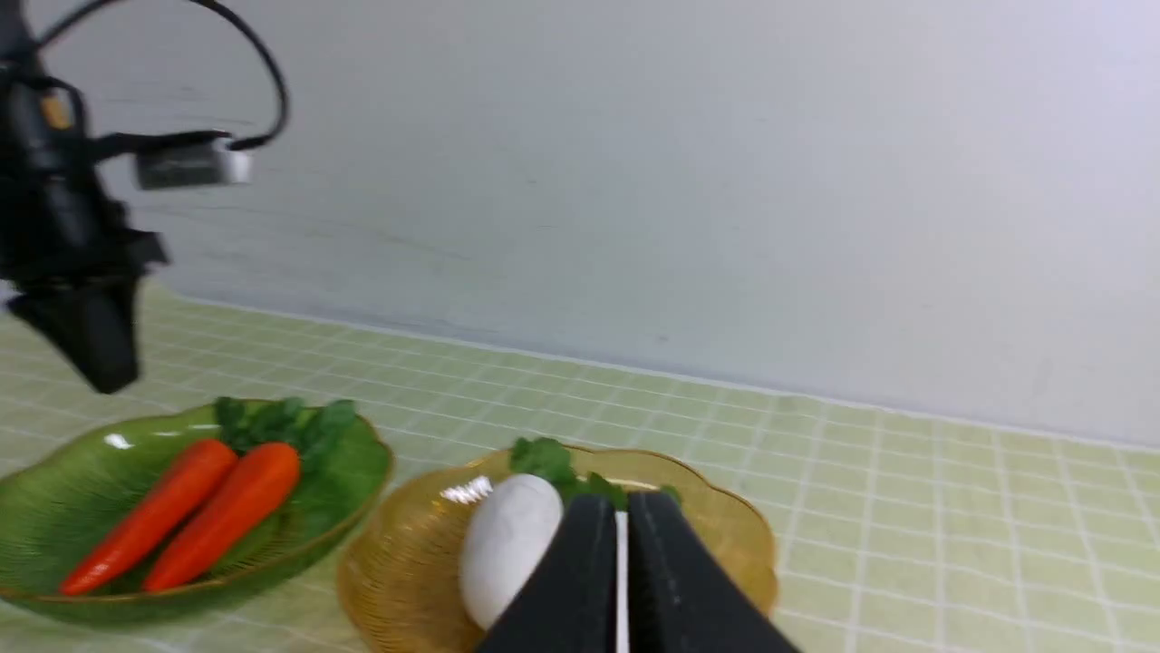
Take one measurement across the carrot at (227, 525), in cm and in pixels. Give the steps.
Real size ≈ 3.2 cm
Opposite edges: (204, 505), (241, 537)
Size in pixels = √((241 − 204)² + (537 − 505)²) = 49 px
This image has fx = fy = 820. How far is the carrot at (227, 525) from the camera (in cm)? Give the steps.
Depth = focal length × real size / size in pixels = 820 × 3.2 / 49 = 53.6 cm
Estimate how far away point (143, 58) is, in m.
0.923
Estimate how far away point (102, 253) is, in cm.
42.6
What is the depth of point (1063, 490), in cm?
63.3
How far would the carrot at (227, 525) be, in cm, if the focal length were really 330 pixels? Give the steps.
Depth = focal length × real size / size in pixels = 330 × 3.2 / 49 = 21.6 cm
